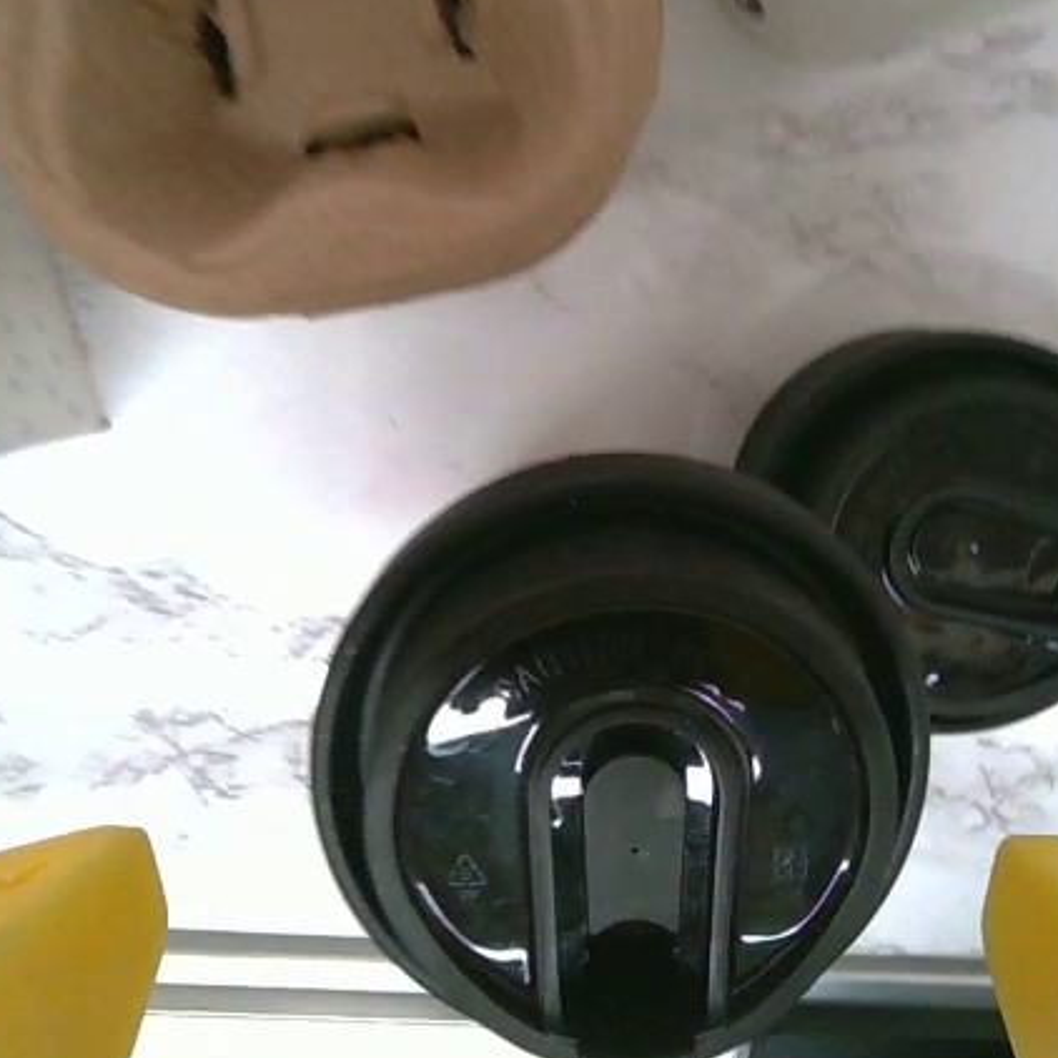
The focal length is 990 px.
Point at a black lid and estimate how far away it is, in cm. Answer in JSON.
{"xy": [623, 725], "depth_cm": 12.5}
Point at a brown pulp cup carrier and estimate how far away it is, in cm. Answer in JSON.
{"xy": [264, 104], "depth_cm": 18.8}
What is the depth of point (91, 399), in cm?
23.2
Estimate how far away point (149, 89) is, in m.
0.168
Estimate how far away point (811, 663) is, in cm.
12.8
